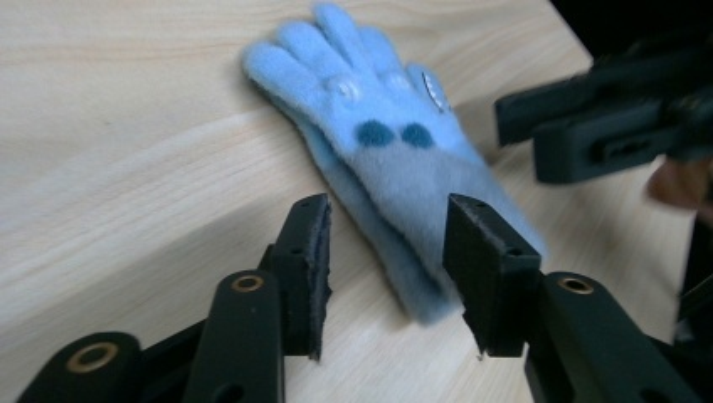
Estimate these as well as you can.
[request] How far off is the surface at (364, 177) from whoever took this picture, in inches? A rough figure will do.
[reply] 5
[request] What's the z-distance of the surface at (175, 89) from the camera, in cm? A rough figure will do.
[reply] 12
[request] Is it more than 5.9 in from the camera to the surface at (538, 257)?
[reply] no
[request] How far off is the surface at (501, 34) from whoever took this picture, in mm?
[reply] 265
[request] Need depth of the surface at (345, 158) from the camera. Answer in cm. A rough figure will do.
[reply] 13
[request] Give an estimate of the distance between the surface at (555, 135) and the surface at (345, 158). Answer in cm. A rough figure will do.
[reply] 8
